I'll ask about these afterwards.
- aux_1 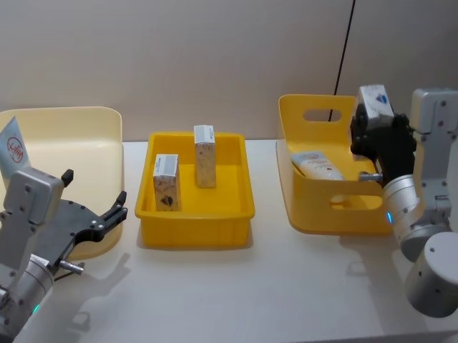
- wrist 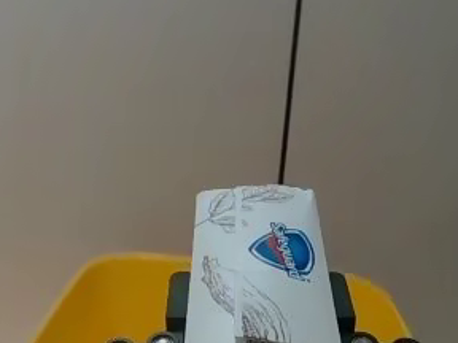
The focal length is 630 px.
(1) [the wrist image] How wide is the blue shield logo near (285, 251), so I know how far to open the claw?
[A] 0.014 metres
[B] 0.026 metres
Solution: [A]
